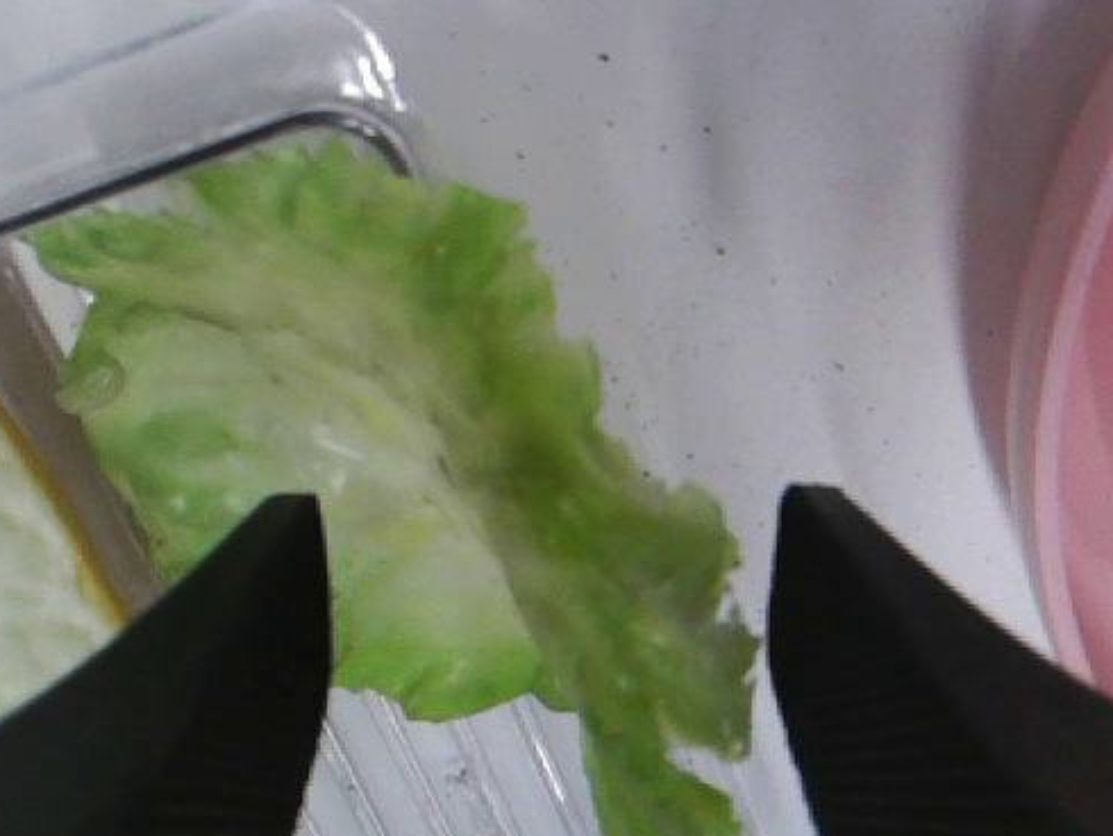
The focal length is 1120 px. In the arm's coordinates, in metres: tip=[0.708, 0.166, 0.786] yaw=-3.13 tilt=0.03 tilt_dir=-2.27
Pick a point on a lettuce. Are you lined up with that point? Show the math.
Lettuce: pixel (487, 500)
Where the gripper would land: (544, 569)
Gap right in the image: about -0.006 m
Gap up in the image: about 0.009 m
Image right, in the arm's axes = (cos(yaw), sin(yaw)) = (cos(-3.13), sin(-3.13)) = (-1.000, -0.012)
Image up, in the arm's axes = (-sin(yaw), cos(yaw)) = (0.012, -1.000)
Move = gap right * image right + gap up * image up = -0.006 * (-1.000, -0.012) + 0.009 * (0.012, -1.000) = (0.006, -0.009) m
Target = tip + move = (0.708, 0.166) + (0.006, -0.009) = (0.714, 0.157) m
Length of the move = sqrt(0.006^2 + (-0.009)^2) = 0.011 m
Lined up (within 0.02 m)? 0.011 < 0.02, so yes
